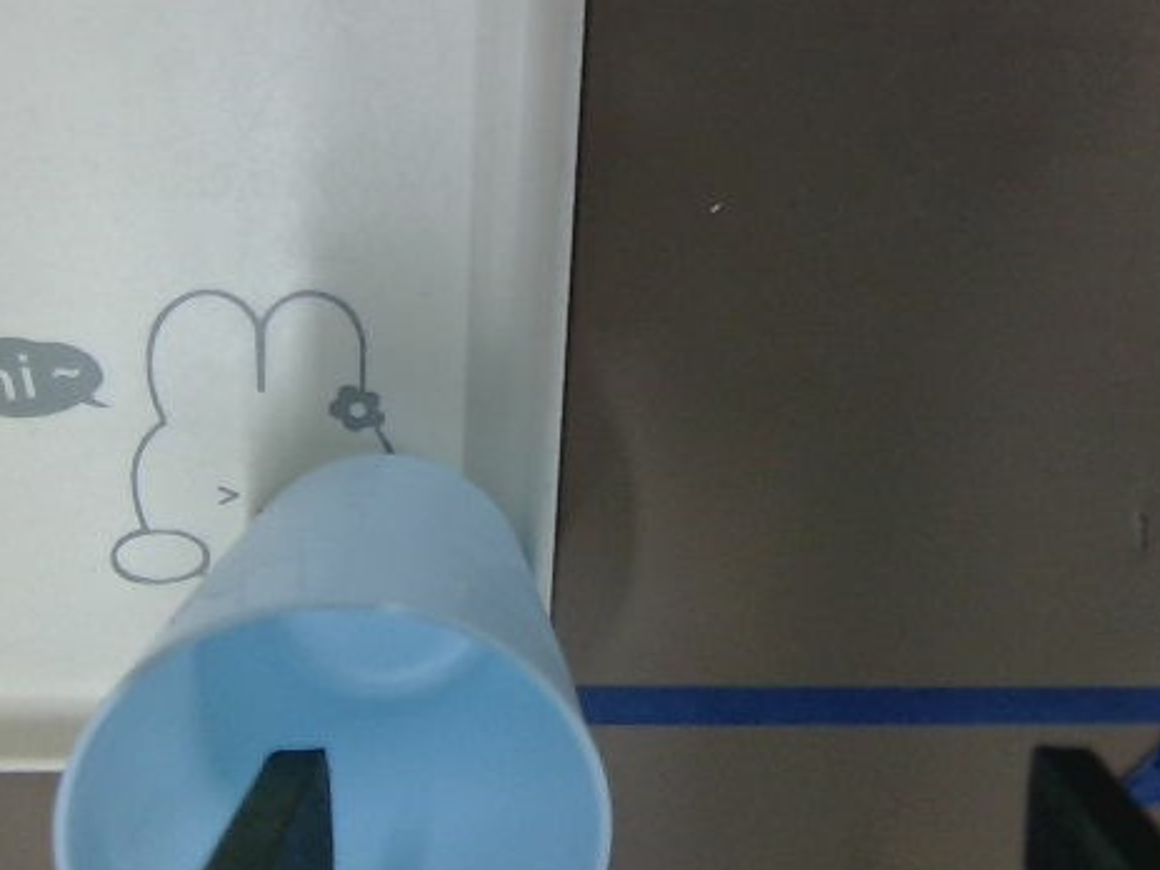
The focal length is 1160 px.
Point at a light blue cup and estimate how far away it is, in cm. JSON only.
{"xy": [371, 678], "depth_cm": 23.3}
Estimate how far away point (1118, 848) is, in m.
0.121
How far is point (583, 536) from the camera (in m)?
0.239
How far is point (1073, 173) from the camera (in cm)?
22.7
